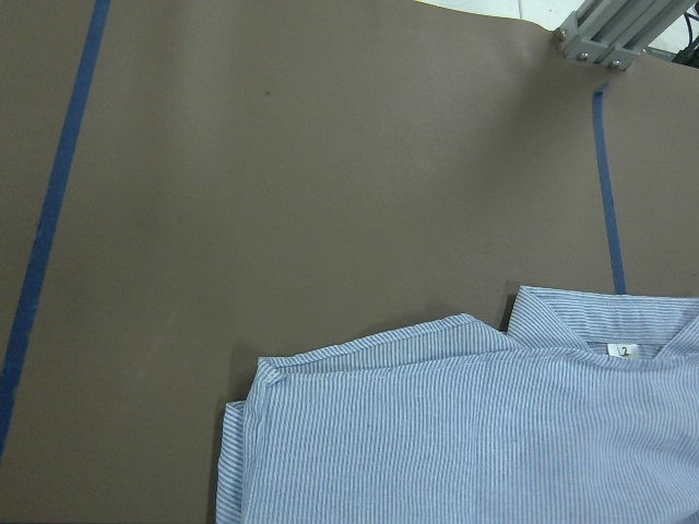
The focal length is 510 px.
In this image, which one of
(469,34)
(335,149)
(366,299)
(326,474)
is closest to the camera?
(326,474)

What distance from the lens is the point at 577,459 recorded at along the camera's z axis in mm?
326

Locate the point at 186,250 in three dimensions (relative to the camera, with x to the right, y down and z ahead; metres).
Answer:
(-0.102, -0.009, 0.317)

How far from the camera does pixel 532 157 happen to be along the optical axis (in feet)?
1.324

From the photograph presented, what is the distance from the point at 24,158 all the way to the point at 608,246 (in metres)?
0.412

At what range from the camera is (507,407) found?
1.085 ft

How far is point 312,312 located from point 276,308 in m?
0.023

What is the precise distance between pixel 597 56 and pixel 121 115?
15.27 inches

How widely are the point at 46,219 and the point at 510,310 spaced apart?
305 millimetres

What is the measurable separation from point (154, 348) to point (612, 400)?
30.0 centimetres

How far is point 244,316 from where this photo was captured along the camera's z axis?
0.313 m

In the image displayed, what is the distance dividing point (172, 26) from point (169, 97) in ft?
0.195

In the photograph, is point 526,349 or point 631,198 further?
point 631,198

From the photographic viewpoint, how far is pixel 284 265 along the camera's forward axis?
329 mm

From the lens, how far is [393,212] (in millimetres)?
360

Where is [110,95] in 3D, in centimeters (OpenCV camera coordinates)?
(-15.9, -11.3, 33.7)

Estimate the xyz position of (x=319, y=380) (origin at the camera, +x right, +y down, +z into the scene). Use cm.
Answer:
(-1.8, 7.0, 30.7)

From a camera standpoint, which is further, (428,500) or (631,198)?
(631,198)

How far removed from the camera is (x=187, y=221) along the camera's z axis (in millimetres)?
323

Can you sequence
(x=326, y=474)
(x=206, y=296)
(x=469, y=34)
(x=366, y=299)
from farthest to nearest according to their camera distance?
1. (x=469, y=34)
2. (x=366, y=299)
3. (x=206, y=296)
4. (x=326, y=474)

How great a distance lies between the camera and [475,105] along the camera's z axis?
40.7cm

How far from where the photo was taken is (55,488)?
0.263 m

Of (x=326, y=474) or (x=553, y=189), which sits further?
(x=553, y=189)
